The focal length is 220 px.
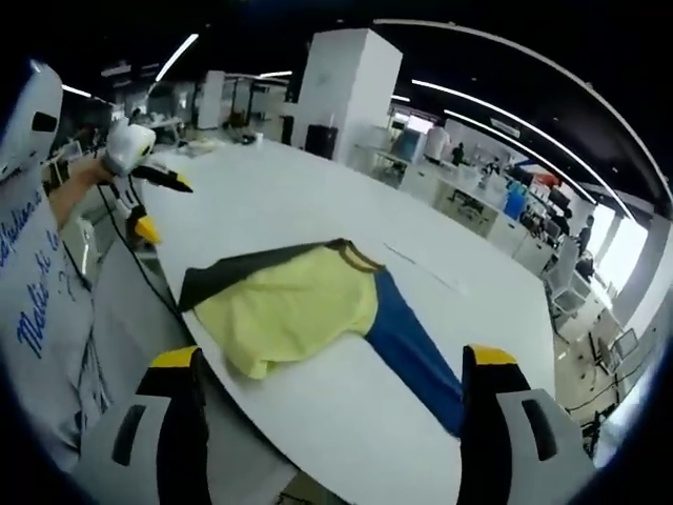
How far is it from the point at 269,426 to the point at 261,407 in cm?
3.2

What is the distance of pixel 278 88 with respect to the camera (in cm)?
519.1

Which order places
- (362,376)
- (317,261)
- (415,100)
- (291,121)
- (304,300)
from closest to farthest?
1. (362,376)
2. (304,300)
3. (317,261)
4. (291,121)
5. (415,100)

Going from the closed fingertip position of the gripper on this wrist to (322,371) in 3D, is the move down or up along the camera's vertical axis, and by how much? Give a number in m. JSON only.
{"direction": "down", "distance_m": 0.134}

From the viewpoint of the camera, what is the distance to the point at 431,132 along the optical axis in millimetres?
3372

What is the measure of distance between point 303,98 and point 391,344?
3556 millimetres

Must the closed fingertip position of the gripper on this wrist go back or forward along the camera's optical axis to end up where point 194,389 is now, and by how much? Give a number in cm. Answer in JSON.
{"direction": "back", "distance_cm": 6.3}

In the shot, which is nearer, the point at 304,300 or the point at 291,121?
the point at 304,300

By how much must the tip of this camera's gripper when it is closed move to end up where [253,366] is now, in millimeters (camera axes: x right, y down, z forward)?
(-119, 99, 136)

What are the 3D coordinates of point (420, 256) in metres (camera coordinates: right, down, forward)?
(0.277, 0.008, 0.673)

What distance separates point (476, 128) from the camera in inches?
178.54

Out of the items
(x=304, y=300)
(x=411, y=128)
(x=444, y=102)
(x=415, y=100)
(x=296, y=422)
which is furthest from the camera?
(x=415, y=100)

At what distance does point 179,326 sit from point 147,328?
0.226 feet

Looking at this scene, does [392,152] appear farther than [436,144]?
No

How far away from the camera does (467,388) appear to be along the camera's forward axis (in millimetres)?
72

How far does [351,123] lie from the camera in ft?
8.708

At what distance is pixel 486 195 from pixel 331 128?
204.5cm

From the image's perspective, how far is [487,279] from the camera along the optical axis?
65.1 cm

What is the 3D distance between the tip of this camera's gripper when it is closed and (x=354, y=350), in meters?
0.266

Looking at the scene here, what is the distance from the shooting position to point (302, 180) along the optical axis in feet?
3.268

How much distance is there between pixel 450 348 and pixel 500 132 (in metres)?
6.627

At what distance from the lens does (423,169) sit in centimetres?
221.9

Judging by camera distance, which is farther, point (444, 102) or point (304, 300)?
point (444, 102)

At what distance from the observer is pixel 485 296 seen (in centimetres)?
57.3

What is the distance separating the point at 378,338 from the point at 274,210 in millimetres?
514

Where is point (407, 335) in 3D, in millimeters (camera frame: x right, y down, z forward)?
(149, 163, 408)

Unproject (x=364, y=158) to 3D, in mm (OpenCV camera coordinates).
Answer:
(494, -1499, 3263)
